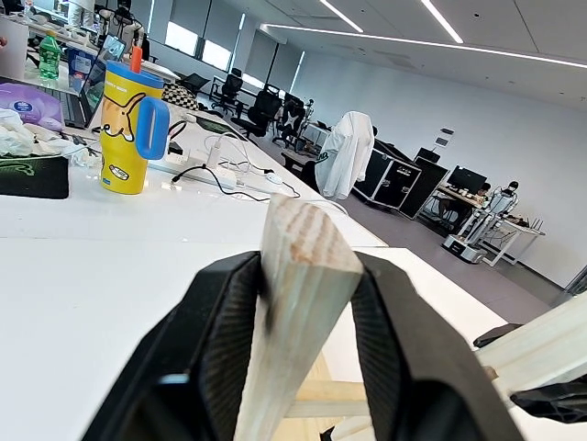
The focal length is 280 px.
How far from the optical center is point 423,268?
2.557 ft

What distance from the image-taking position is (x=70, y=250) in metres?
0.349

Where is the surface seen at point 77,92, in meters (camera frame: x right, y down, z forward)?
(-0.759, -0.507, 0.946)

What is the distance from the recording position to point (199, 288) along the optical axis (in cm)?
7.1

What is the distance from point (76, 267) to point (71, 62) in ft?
3.384

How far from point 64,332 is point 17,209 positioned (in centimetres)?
24.2

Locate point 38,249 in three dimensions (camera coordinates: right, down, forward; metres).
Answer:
(-0.311, 0.010, 0.330)

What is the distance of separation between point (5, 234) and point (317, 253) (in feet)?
1.435

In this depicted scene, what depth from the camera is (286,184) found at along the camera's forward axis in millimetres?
1003

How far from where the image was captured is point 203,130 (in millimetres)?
1260

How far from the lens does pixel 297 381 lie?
0.099m

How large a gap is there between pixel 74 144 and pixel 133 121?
197 millimetres

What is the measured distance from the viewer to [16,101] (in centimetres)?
52.4

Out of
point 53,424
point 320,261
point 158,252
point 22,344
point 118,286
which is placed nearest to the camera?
point 320,261

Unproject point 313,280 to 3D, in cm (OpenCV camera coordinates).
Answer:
(0.4, 1.1, 7.7)

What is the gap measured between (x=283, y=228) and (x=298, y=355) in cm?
4.2

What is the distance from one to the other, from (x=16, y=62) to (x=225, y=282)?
1.231 metres

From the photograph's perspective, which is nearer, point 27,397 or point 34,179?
point 27,397

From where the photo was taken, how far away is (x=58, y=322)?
10.39 inches

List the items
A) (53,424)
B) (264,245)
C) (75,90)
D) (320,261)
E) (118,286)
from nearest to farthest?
1. (320,261)
2. (264,245)
3. (53,424)
4. (118,286)
5. (75,90)

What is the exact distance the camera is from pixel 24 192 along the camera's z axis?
0.412m

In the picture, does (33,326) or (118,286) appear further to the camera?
(118,286)

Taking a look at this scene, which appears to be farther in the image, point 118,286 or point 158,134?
point 158,134
